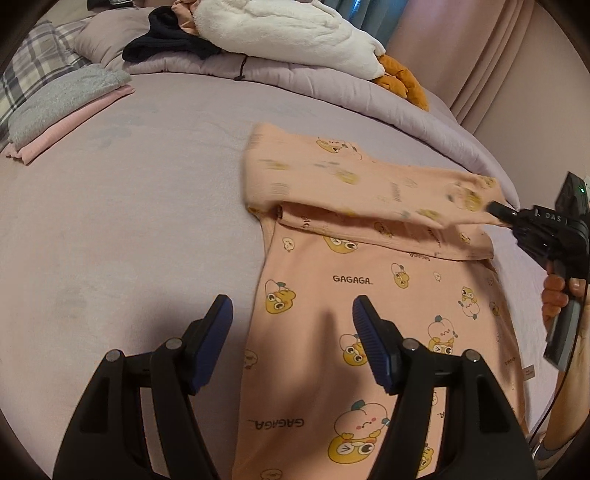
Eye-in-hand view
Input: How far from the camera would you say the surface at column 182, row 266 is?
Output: 141 millimetres
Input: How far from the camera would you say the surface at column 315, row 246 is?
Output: 182 millimetres
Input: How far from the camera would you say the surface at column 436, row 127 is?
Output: 413 millimetres
